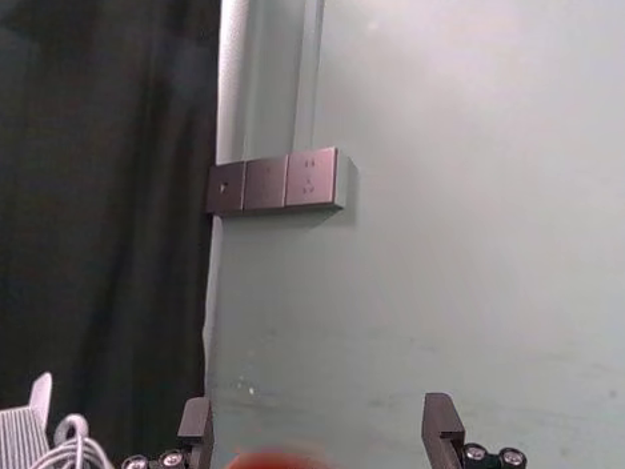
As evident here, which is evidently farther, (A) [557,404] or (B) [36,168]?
(B) [36,168]

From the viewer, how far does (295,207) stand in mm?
817

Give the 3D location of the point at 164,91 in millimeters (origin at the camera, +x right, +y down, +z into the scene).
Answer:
(-260, -252, 900)

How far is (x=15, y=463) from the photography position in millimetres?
233

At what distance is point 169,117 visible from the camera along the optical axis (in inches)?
35.41

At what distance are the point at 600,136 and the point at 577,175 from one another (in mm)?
51

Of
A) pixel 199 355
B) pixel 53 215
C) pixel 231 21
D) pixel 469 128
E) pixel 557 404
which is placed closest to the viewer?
pixel 557 404

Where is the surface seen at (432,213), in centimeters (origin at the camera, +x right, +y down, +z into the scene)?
(16.1, -2.8, 72.0)

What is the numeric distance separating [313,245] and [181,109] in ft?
1.142

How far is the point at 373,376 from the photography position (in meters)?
0.728

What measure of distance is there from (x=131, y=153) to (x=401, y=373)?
1.787 ft

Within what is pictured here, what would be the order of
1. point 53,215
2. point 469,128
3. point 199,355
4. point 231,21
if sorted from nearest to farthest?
1. point 469,128
2. point 53,215
3. point 199,355
4. point 231,21

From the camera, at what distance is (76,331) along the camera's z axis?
78.8cm

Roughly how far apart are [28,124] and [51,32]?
0.503ft

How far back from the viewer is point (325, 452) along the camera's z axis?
0.748 m

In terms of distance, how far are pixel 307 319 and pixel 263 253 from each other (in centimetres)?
13.7

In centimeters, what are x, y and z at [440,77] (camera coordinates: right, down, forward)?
(18.0, -22.2, 74.6)

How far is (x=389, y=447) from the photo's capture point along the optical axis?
2.298ft

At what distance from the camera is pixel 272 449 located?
2.609ft

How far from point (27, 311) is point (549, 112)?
0.766 m

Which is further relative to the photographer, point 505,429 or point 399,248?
point 399,248

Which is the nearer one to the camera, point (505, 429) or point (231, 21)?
point (505, 429)

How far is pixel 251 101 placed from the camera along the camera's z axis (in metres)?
0.939
